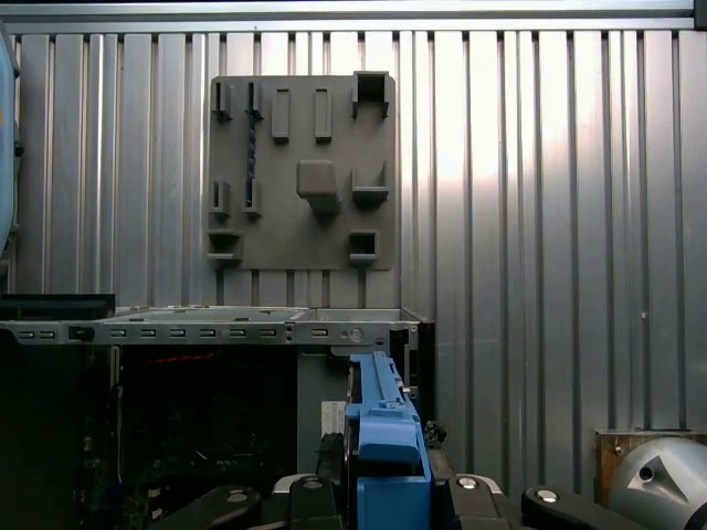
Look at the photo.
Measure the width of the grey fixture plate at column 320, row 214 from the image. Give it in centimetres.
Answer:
20.6cm
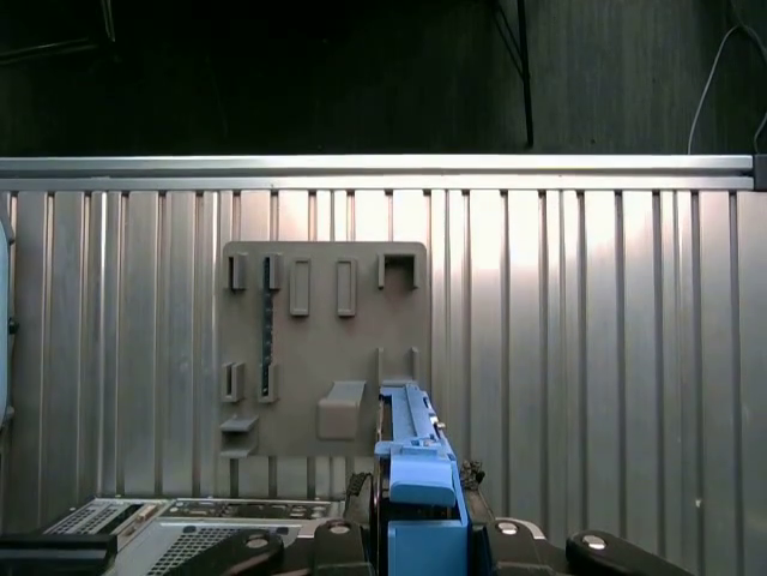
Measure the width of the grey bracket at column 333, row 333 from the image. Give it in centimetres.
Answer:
21.2cm
